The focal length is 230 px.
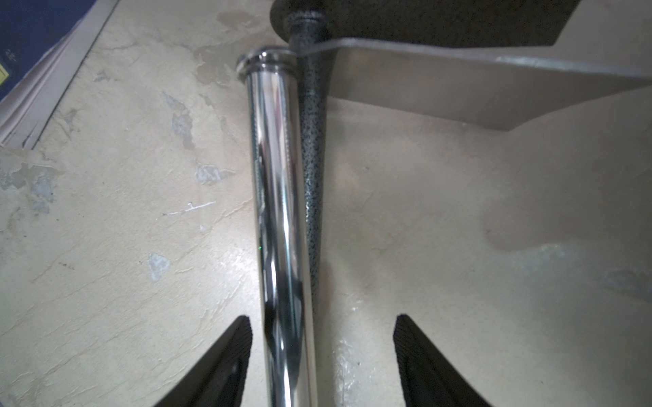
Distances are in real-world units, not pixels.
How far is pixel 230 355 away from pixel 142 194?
140mm

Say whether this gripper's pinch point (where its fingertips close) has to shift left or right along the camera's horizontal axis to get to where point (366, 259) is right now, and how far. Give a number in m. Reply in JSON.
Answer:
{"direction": "right", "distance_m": 0.027}

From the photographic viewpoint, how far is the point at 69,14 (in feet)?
0.521

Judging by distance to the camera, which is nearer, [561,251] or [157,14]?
[561,251]

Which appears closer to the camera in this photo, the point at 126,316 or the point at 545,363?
the point at 545,363

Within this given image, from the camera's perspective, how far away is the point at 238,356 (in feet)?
0.273

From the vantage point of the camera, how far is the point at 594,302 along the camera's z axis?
125 mm

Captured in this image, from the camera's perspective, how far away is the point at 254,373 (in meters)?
0.150

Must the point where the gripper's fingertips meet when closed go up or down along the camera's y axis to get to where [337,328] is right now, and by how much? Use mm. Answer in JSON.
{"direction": "down", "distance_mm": 24}

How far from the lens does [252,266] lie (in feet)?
0.497

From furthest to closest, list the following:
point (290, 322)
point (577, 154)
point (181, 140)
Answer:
1. point (181, 140)
2. point (577, 154)
3. point (290, 322)

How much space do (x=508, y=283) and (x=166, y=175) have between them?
226mm

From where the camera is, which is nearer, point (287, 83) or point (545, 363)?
point (287, 83)

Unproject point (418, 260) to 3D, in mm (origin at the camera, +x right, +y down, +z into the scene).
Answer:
(58, 33, 137)

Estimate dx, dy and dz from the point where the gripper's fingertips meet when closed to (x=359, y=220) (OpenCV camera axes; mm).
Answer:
(23, -40, 47)

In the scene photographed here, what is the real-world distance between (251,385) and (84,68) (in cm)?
24.5

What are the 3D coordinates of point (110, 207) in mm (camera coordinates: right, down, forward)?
(-154, 4, 167)

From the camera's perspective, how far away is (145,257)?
162 mm

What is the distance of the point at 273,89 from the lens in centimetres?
9.9

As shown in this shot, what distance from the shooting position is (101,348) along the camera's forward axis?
6.56 inches

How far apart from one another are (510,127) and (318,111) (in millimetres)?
109

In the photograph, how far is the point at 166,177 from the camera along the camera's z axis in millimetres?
161

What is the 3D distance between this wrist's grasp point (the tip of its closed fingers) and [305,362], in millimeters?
20

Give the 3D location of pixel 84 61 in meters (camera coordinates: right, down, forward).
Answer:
(-0.178, -0.098, 0.171)

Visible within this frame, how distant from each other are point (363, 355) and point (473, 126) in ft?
0.473

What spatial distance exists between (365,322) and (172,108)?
18.6cm

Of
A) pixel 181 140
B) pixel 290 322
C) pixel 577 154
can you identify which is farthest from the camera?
pixel 181 140
